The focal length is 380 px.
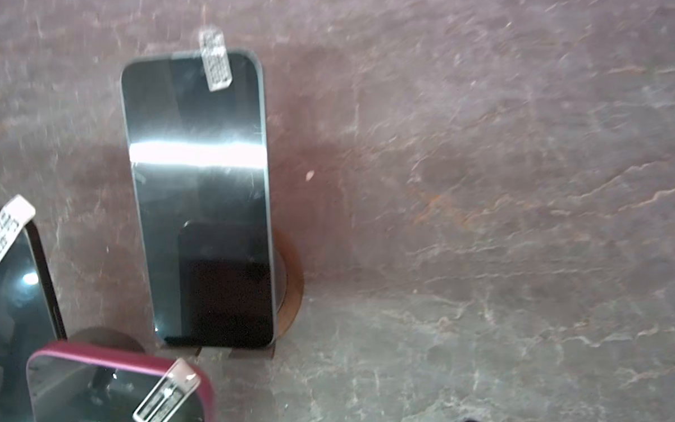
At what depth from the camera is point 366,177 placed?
0.303 metres

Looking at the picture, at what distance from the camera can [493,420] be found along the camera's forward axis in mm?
254

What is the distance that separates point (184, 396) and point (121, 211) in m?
0.222

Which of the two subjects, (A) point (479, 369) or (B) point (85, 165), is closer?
(A) point (479, 369)

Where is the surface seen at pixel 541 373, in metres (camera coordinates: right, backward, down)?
(0.125, -0.265, 0.097)

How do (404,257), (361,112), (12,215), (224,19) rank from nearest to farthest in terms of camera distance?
(12,215) → (404,257) → (361,112) → (224,19)

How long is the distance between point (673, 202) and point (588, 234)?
0.062 meters

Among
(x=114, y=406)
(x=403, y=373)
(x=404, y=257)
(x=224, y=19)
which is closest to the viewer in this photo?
(x=114, y=406)

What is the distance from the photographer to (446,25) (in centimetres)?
35.5

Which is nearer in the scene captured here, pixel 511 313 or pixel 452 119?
pixel 511 313

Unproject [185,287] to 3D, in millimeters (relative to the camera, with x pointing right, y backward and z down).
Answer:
(-84, -195, 39)

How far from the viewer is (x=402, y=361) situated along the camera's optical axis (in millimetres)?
260

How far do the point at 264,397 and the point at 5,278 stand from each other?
16.8cm

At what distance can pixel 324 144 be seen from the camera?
0.312m

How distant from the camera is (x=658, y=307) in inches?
11.24

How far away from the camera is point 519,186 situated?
0.307m

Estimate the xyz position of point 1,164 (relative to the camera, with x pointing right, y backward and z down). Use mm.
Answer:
(-300, -291, -40)

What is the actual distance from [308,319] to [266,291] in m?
0.077

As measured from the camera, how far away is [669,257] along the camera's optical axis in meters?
0.297

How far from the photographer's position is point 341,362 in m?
0.258

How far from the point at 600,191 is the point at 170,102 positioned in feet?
0.974

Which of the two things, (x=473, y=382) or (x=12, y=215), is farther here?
(x=473, y=382)

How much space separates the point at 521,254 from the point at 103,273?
30.7 centimetres
